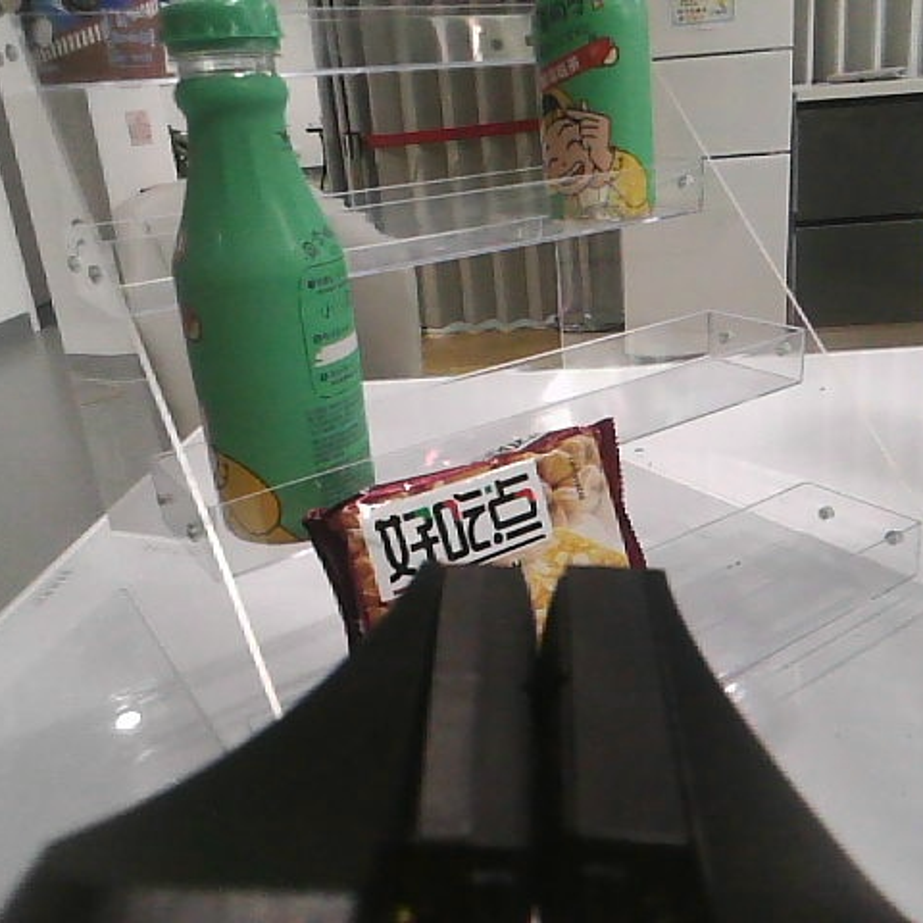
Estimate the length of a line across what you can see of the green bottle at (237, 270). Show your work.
Actual size ≈ 6.4 cm
Edge pixels: (174, 279), (344, 255)
Size in the image = √((344 - 174)² + (279 - 255)²) = 172 px
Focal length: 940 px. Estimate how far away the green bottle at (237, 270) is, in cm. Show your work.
Depth = focal length · actual size / size in the image = 940 · 6.4 / 172 = 35.0 cm
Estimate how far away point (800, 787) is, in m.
0.375
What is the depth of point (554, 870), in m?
0.070
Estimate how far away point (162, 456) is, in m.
0.379
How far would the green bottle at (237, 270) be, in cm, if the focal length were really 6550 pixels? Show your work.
Depth = focal length · actual size / size in the image = 6550 · 6.4 / 172 = 243.7 cm
